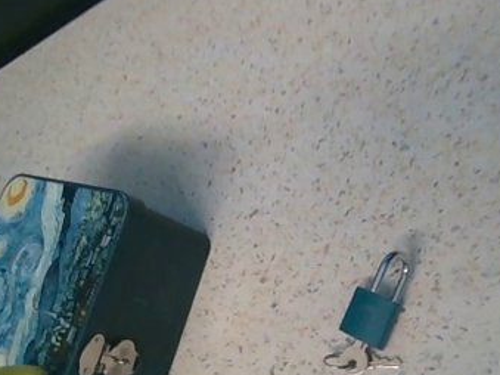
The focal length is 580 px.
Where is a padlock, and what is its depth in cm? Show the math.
Location: (369, 319)
Edges: (361, 340), (398, 253)
Size in pixels = √((398 - 361)² + (340 - 253)²) = 95 px
Actual size ≈ 4.8 cm
Depth = focal length · actual size / size in pixels = 580 · 4.8 / 95 = 29.3 cm
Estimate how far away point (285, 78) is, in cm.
38.8
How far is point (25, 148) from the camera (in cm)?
53.3
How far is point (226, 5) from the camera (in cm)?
45.3
